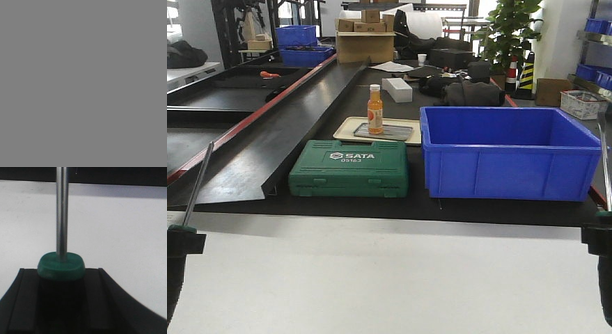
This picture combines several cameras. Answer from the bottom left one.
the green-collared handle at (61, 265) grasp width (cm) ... 1.2
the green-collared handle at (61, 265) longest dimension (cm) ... 2.2
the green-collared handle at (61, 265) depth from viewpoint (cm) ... 9.2
